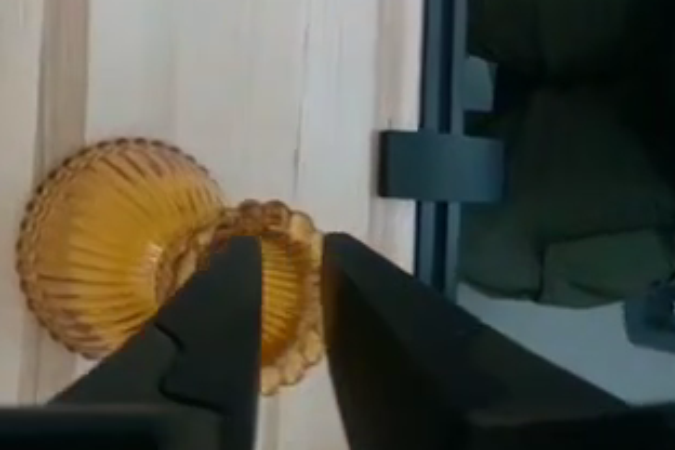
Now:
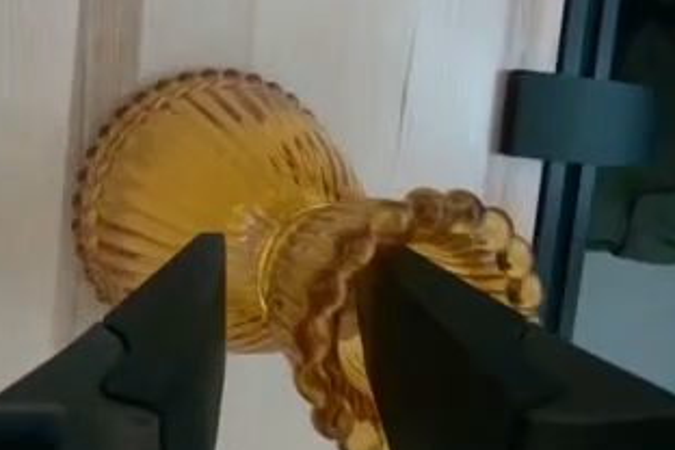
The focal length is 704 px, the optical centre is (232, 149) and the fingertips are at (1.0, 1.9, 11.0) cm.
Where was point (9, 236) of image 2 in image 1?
out of view
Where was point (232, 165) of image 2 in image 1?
[142, 210]
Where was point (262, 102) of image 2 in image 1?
[163, 161]
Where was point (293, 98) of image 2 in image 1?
[190, 158]
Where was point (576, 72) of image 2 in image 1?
[435, 129]
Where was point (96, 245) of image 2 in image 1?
[36, 279]
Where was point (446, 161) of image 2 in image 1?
[336, 204]
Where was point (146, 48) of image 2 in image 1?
[89, 122]
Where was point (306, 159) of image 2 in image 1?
[197, 203]
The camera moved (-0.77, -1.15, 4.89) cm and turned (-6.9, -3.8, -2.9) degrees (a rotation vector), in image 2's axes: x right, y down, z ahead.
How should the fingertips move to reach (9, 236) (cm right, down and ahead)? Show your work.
In image 1: out of view, so can't triangulate
Estimated depth ≈ 15.9 cm
Right of the camera = (x - centre x) × depth / focal length = (9 - 232) × 15.9 / 704 = -5.0 cm
Down from the camera = (y - centre y) × depth / focal length = (236 - 149) × 15.9 / 704 = 2.0 cm
From the fingertips = (right, down, depth) - fingertips = (-5.0, 2.0, 15.9) - (1.0, 1.9, 11.0) = (-6.0, 0.1, 4.9) cm
Between the fingers? no
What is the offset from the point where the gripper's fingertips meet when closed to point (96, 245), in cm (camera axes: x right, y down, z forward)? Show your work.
In image 1: (36, 279)
Lens distortion: small
Without the rotation = (36, 279) rotated by (6.9, 3.8, 2.9) degrees = (84, 183)
Parallax in y = 183 - 245 = -62 px
Pixels from centre = 183 - 149 = 34 px
Depth = (focal length × move down - pixels from centre × move ahead) / parallax = (704 × (-1.15) - 34 × 4.89) / (-62) = (-809.6 - 166.26) / (-62) = -975.86 / (-62) = 15.7 cm
Right of the camera = (x - centre x) × depth / focal length = (96 - 232) × 15.7 / 704 = -3.0 cm
Down from the camera = (y - centre y) × depth / focal length = (245 - 149) × 15.7 / 704 = 2.1 cm
From the fingertips = (right, down, depth) - fingertips = (-3.0, 2.1, 15.7) - (1.0, 1.9, 11.0) = (-4.0, 0.2, 4.7) cm
Between the fingers? no
